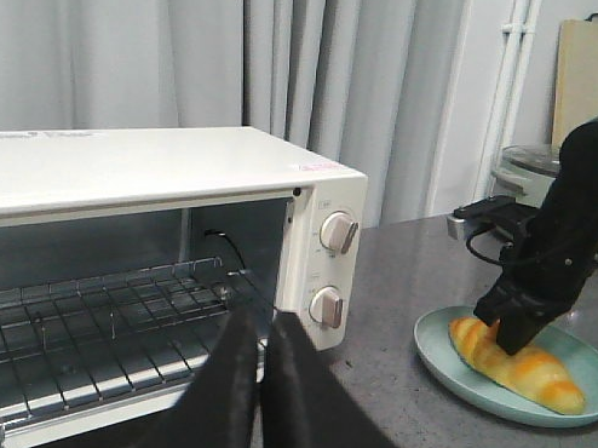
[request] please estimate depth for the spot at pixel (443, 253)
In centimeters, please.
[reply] 94.1 cm
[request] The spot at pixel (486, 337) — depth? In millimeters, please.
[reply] 639 mm
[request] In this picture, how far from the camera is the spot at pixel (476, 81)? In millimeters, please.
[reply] 1055 mm
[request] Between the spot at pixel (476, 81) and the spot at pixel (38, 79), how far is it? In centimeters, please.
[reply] 73.3 cm
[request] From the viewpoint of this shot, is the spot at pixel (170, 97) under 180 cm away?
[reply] Yes
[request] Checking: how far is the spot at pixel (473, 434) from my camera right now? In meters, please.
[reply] 0.547 m
